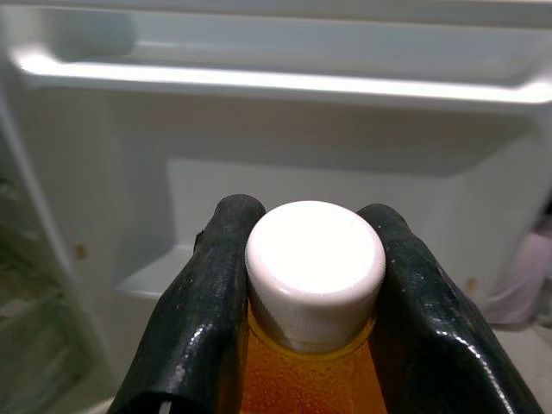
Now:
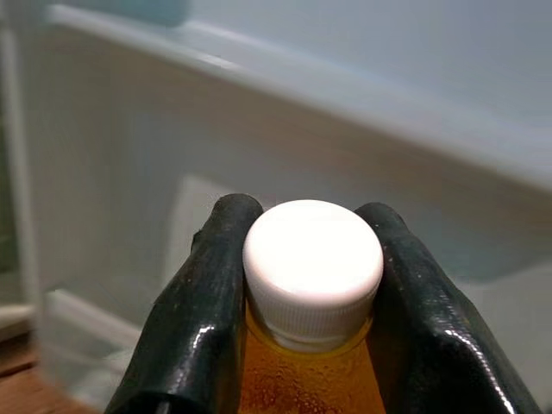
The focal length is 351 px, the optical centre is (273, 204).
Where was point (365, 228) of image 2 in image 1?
on the gripper
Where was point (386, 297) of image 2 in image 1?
on the gripper
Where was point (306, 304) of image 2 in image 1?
moved
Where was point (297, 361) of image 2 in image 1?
on the gripper
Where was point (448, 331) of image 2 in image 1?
on the gripper
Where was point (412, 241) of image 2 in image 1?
on the gripper
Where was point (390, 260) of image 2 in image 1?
on the gripper
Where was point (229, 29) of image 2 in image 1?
hidden
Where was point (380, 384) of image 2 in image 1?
on the gripper
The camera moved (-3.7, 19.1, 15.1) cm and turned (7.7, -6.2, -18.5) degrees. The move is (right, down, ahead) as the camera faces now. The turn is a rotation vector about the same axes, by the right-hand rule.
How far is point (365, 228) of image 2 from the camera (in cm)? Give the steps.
Match in image 1: it moves with the camera, so can't triangulate
Depth by eye ≈ 7.3 cm
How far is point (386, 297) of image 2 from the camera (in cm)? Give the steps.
Match in image 1: it moves with the camera, so can't triangulate
Depth by eye ≈ 6.8 cm
